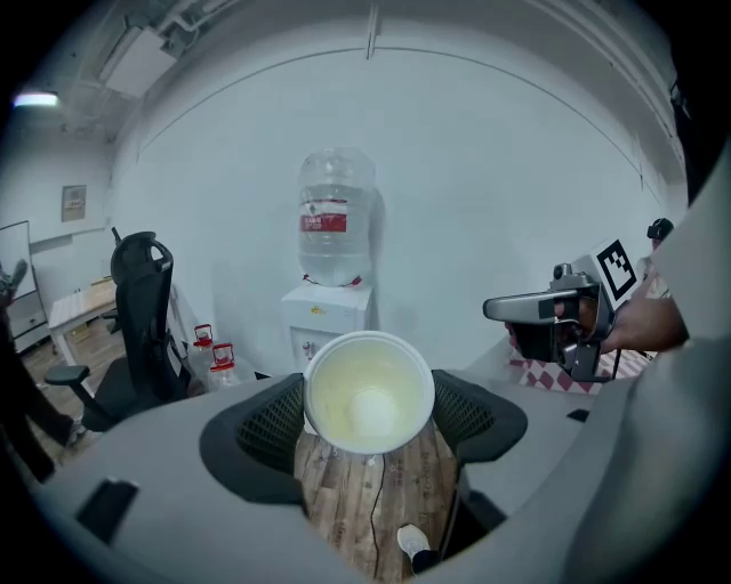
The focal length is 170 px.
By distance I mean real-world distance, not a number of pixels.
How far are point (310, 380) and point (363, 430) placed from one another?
42 millimetres

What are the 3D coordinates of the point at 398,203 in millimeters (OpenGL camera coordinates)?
(132, 376, -683)

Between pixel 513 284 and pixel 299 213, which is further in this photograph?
pixel 513 284

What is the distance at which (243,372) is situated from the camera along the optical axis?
68.4 cm

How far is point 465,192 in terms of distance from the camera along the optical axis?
0.63 meters

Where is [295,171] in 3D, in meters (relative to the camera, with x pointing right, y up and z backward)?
(-0.334, 0.560, -0.673)

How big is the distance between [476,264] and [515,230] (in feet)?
0.87

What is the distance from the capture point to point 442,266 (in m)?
0.74

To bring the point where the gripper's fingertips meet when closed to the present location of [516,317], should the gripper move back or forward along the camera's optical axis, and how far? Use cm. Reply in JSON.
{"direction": "forward", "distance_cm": 4.5}

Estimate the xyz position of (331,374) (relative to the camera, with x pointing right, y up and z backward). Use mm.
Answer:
(-20, -48, -93)

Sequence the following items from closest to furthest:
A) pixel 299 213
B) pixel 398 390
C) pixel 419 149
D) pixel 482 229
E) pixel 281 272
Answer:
pixel 398 390, pixel 299 213, pixel 419 149, pixel 482 229, pixel 281 272

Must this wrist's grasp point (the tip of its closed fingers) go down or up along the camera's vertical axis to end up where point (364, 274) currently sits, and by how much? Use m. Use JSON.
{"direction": "up", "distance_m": 0.133}

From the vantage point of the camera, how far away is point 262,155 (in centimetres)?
65.6

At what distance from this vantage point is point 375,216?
0.71 meters

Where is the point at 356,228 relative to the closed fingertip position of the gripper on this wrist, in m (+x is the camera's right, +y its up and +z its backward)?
(-0.041, 0.261, -0.436)

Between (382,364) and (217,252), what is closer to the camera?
(382,364)

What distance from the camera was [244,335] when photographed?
3.203 ft

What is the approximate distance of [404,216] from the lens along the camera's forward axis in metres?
0.69

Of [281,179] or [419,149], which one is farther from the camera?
[281,179]

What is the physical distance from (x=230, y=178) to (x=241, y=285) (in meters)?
0.62

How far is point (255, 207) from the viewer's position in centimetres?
73.7

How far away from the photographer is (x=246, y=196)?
0.72m

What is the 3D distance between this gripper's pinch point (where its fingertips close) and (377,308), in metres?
0.72

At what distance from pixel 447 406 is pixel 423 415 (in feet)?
0.05

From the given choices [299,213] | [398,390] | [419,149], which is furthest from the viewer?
[419,149]

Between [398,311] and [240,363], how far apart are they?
0.83 metres

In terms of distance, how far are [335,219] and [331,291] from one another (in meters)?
0.24
